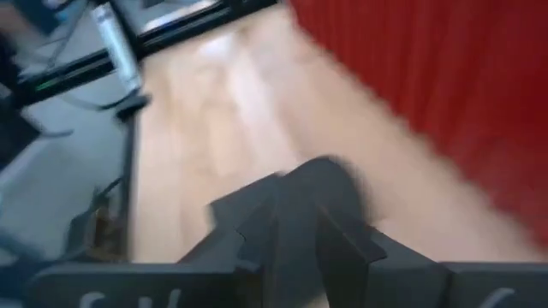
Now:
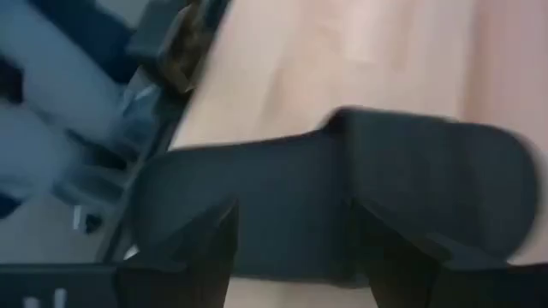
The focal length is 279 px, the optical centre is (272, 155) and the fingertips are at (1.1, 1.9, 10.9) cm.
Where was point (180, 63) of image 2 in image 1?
[105, 248]
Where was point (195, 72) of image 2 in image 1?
[122, 247]
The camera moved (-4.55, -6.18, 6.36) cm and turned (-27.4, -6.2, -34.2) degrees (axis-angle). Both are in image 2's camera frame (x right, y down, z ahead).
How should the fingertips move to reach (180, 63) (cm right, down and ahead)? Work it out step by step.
In image 1: (105, 248)
Lens distortion: small
Corrected for the turn = (105, 248) rotated by (27.4, 6.2, 34.2) degrees = (154, 18)
Parallax in y = 18 - 63 = -45 px
Pixels from centre = 18 - 155 = -137 px
Depth = (focal length * move down - pixels from centre * move ahead) / parallax = (279 * (-6.18) - (-137) * 6.36) / (-45) = (-1724.22 - (-871.32)) / (-45) = -852.9 / (-45) = 19.0 cm
Right of the camera = (x - centre x) * depth / focal length = (180 - 272) * 19.0 / 279 = -6.3 cm
Down from the camera = (y - centre y) * depth / focal length = (63 - 155) * 19.0 / 279 = -6.3 cm
From the fingertips = (right, down, depth) - fingertips = (-6.3, -6.3, 19.0) - (1.1, 1.9, 10.9) = (-7.4, -8.2, 8.1) cm
Is that point where the fingertips would close? no
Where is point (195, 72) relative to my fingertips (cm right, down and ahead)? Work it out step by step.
In image 1: (122, 247)
Lens distortion: small
Corrected for the turn = (122, 247) rotated by (27.4, 6.2, 34.2) degrees = (168, 27)
Parallax in y = 27 - 72 = -45 px
Pixels from centre = 27 - 155 = -128 px
Depth = (focal length * move down - pixels from centre * move ahead) / parallax = (279 * (-6.18) - (-128) * 6.36) / (-45) = (-1724.22 - (-814.08)) / (-45) = -910.14 / (-45) = 20.2 cm
Right of the camera = (x - centre x) * depth / focal length = (195 - 272) * 20.2 / 279 = -5.6 cm
Down from the camera = (y - centre y) * depth / focal length = (72 - 155) * 20.2 / 279 = -6.0 cm
From the fingertips = (right, down, depth) - fingertips = (-5.6, -6.0, 20.2) - (1.1, 1.9, 10.9) = (-6.7, -7.9, 9.3) cm
Is that point where the fingertips would close? no
